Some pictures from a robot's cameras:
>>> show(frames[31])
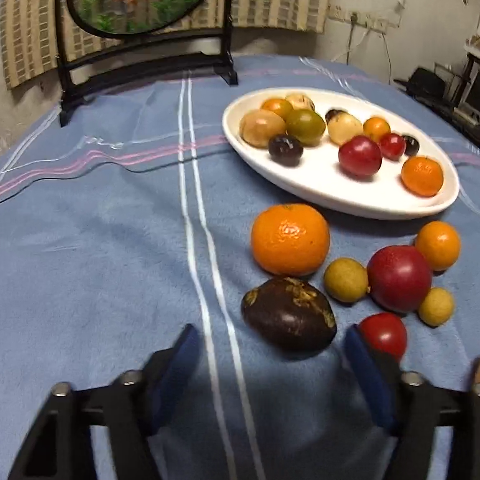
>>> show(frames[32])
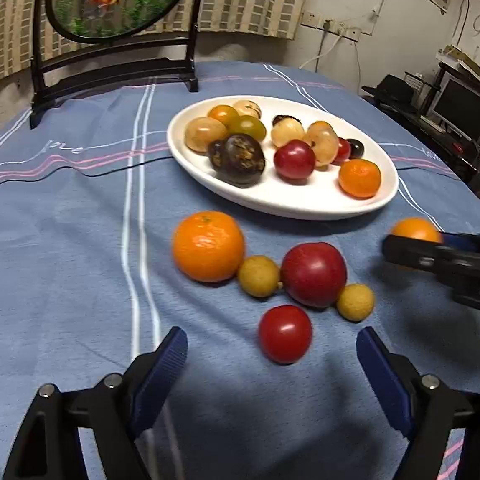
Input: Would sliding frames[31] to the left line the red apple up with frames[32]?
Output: Yes
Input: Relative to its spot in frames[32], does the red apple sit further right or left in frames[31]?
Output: Right
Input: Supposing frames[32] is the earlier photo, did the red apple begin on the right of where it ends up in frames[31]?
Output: No
